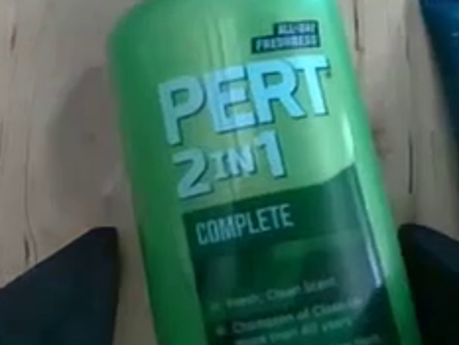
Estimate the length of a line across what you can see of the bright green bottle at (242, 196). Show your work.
Physical size ≈ 3.4 cm
Opposite edges: (136, 218), (377, 170)
Apparent size = √((377 − 136)² + (218 − 170)²) = 246 px
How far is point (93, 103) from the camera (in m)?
0.111
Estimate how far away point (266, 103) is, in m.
0.085
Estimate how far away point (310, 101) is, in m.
0.086
